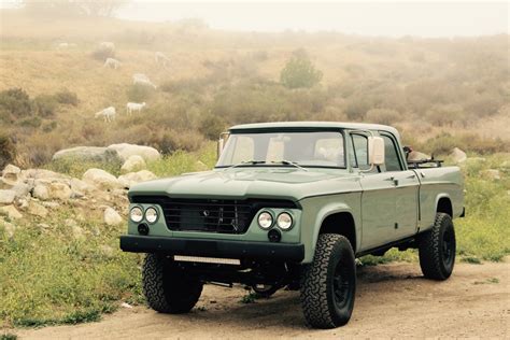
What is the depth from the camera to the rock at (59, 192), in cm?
1156.2
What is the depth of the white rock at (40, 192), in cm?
1139.5
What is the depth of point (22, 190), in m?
11.344
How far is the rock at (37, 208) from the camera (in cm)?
1060.9
